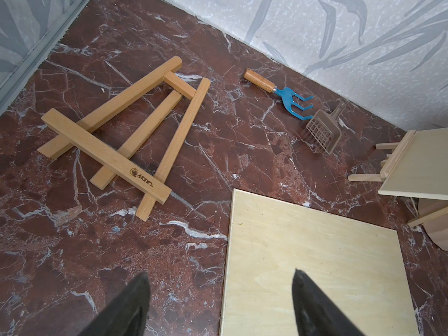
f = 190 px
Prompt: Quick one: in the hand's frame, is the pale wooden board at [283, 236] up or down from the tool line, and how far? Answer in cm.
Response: 18.3 cm down

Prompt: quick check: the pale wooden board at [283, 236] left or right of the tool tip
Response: Right

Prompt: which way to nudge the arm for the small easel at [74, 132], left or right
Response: Left

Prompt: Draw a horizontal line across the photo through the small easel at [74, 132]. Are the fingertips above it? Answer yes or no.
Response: No

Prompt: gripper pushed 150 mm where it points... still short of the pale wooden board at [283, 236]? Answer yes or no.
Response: Yes

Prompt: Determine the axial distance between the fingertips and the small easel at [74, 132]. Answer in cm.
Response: 19.4 cm

